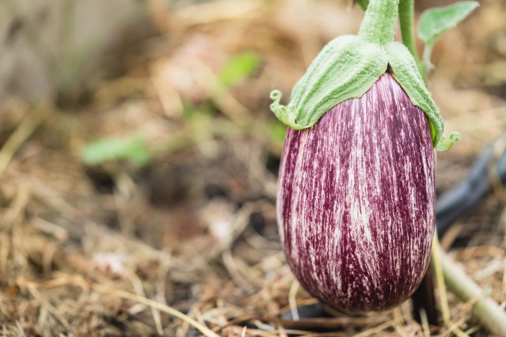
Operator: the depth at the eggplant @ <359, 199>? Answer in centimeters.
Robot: Around 36.7cm.
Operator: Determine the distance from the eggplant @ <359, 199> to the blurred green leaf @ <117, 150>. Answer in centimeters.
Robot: Around 35.8cm.
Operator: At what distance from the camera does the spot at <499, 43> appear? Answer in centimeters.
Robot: Around 88.0cm.
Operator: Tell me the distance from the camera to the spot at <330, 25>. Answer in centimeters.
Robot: Around 87.1cm.
